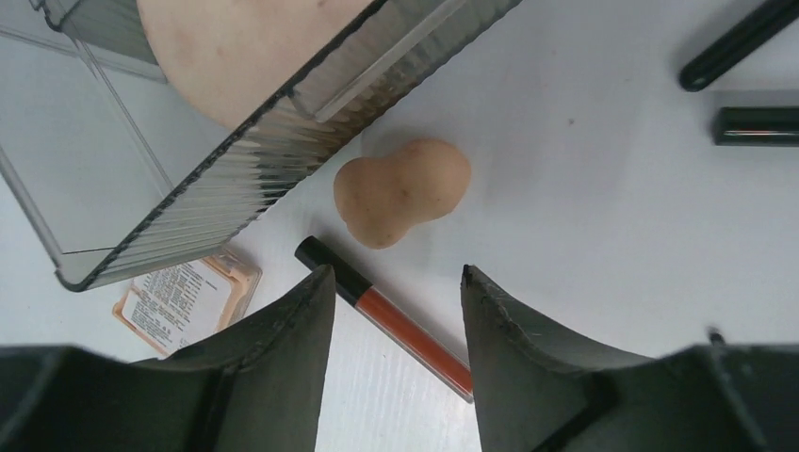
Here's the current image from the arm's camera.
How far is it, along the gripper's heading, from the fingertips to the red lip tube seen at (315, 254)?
29 mm
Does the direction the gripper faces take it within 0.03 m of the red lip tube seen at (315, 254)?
no
